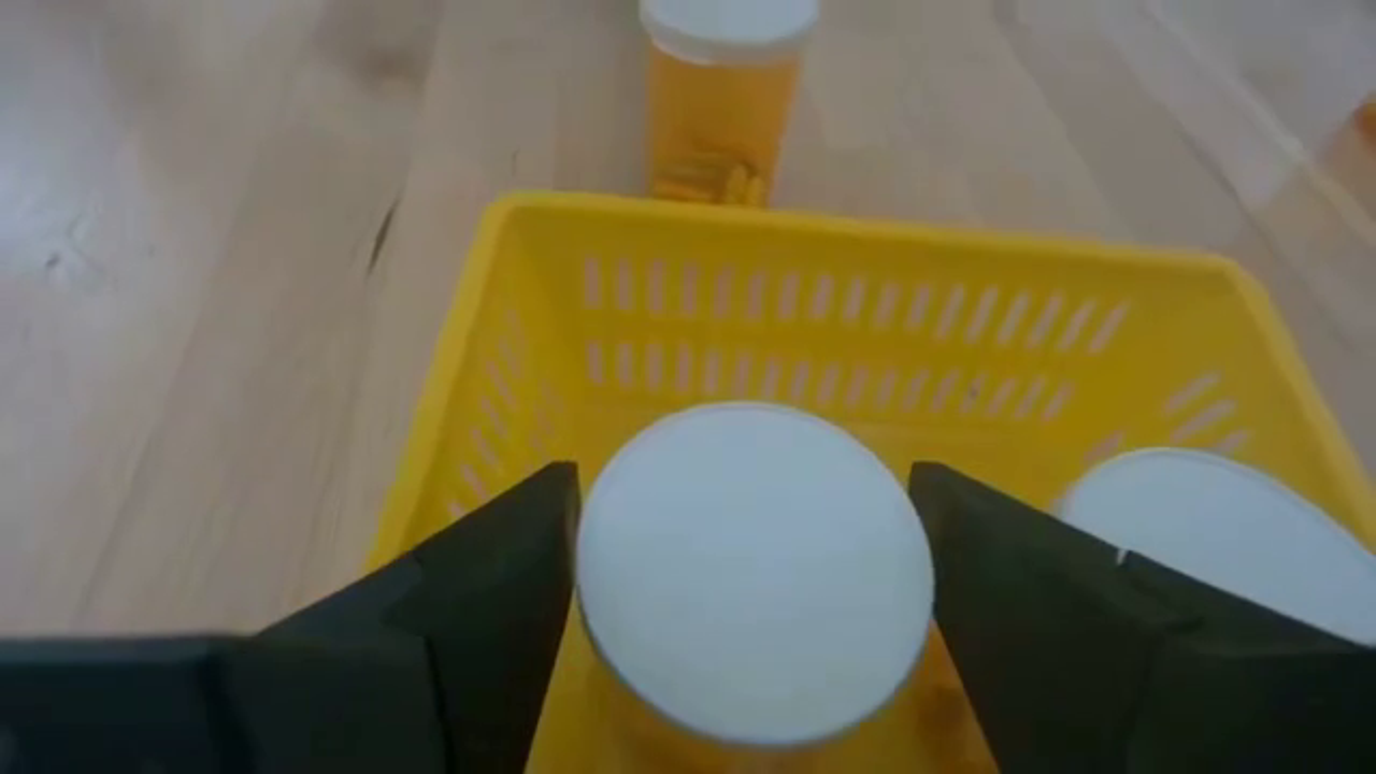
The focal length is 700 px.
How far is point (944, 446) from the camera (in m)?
0.177
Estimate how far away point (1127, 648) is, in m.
0.062
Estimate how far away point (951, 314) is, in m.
0.153
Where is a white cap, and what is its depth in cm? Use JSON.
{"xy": [757, 555], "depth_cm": 8.9}
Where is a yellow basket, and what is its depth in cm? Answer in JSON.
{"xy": [1011, 355], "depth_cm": 15.9}
